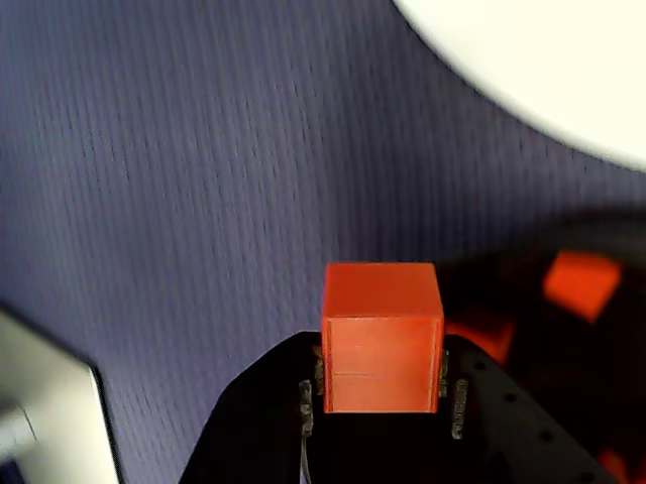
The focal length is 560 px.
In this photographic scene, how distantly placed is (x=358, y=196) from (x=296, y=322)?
0.062 meters

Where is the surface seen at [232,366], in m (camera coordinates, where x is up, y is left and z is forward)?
(-0.062, 0.063, 0.255)

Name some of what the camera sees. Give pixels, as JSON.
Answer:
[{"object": "red cube", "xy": [383, 338]}]

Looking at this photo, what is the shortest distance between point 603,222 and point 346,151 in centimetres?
10.0

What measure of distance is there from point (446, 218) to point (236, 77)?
10.3 centimetres

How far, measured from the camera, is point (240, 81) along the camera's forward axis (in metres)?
0.215

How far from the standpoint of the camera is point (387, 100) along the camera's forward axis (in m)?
0.200

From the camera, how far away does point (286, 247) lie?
9.02 inches

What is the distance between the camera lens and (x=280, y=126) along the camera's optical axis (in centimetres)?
21.6

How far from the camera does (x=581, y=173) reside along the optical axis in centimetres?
18.3

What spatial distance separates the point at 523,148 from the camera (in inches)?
7.40

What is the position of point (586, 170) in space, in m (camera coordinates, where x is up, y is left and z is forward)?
(0.024, -0.080, 0.182)

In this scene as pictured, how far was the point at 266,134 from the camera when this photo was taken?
0.717 ft

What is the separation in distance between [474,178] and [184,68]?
0.132 m

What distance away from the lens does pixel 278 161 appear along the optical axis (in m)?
0.220
